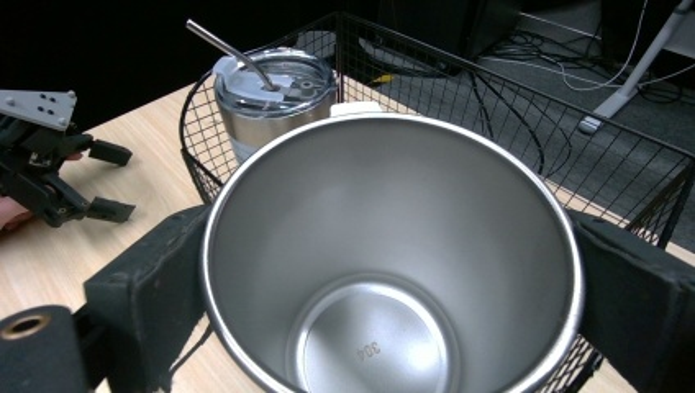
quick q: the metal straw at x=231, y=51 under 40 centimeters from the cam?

Yes

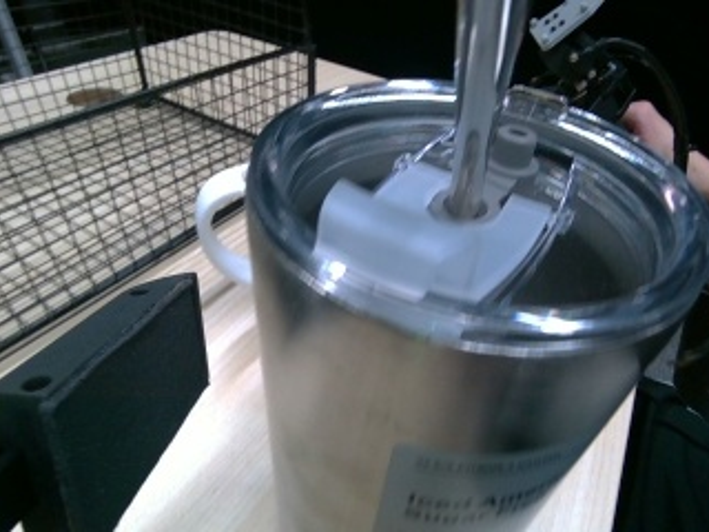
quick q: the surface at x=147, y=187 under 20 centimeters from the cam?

No

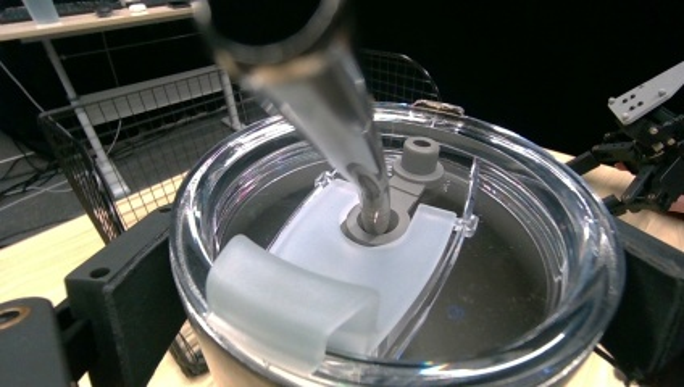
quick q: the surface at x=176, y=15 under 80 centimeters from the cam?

No

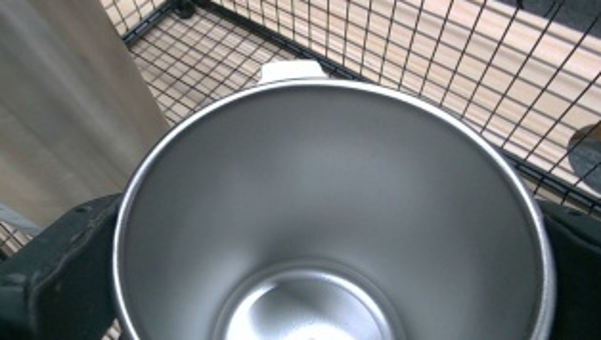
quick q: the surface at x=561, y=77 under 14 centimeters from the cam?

No

